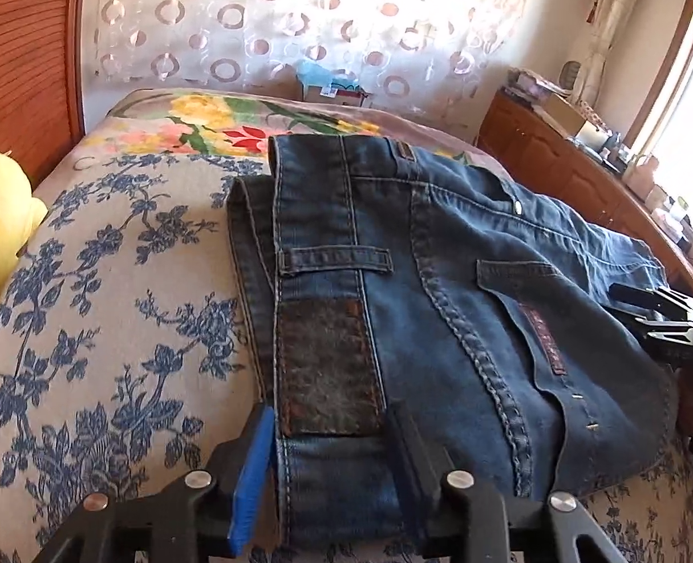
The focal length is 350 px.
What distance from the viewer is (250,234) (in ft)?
0.61

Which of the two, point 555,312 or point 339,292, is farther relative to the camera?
point 555,312

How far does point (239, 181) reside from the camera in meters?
0.20

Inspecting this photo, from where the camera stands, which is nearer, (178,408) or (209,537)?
(209,537)

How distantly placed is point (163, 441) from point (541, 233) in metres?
0.27

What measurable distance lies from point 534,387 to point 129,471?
0.579 ft

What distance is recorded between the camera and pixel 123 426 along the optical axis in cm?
10.3

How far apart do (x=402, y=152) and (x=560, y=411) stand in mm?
168

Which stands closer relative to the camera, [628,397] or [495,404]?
[495,404]

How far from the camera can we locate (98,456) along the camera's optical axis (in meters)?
0.09

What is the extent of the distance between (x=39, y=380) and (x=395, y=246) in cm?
18.6

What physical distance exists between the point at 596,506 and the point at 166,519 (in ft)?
0.69

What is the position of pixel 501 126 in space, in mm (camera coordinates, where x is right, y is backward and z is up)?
(908, -1795, 933)

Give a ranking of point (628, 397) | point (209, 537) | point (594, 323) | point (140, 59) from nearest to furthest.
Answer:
point (209, 537)
point (628, 397)
point (594, 323)
point (140, 59)

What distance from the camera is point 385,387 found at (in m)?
0.13

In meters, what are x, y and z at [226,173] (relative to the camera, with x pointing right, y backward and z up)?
(-0.083, -0.232, 0.078)

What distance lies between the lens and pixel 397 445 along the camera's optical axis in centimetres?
8.9

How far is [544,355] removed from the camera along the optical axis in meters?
0.16

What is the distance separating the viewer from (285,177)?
0.19 metres

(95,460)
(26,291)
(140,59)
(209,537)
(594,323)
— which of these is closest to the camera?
(209,537)

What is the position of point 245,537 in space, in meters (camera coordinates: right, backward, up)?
(-0.022, -0.061, -0.057)

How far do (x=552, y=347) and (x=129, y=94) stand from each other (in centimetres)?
132.6

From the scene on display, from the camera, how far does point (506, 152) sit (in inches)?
69.81
